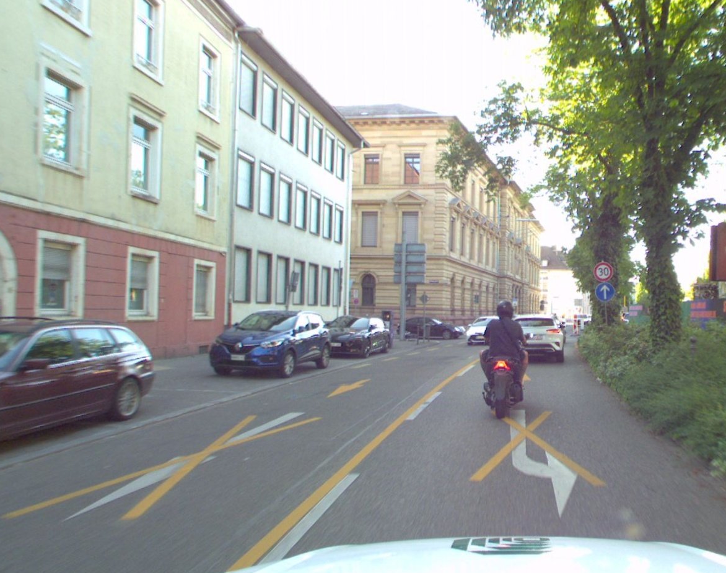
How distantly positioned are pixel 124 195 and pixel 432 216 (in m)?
31.9

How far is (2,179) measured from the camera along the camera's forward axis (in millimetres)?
13380

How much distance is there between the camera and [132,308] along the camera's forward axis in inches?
711

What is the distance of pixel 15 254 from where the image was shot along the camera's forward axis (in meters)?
13.6

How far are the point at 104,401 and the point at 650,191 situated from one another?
9.27 metres

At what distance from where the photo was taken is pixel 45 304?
1497cm

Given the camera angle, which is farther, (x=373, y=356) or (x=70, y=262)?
(x=373, y=356)

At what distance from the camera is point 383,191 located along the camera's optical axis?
4811 cm

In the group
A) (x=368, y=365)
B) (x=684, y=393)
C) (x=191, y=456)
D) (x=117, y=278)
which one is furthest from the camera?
(x=368, y=365)

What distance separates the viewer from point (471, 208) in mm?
51880

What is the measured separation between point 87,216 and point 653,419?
44.0ft

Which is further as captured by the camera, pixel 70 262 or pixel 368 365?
pixel 368 365

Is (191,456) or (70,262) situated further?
(70,262)

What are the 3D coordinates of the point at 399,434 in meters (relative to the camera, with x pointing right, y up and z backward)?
(0.51, -1.83, -7.54)

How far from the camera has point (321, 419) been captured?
9.30 meters

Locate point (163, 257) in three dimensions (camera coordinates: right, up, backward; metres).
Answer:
(-5.34, 0.78, -18.69)

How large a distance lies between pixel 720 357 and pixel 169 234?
15593mm

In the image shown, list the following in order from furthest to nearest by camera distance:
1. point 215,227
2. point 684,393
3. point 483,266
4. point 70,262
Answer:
1. point 483,266
2. point 215,227
3. point 70,262
4. point 684,393

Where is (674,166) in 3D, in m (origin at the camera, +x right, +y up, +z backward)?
(5.87, 2.27, -10.45)

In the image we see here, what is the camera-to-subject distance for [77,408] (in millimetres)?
8603

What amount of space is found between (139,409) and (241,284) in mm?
14045

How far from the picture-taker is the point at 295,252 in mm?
28355

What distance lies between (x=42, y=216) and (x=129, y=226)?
2863 mm
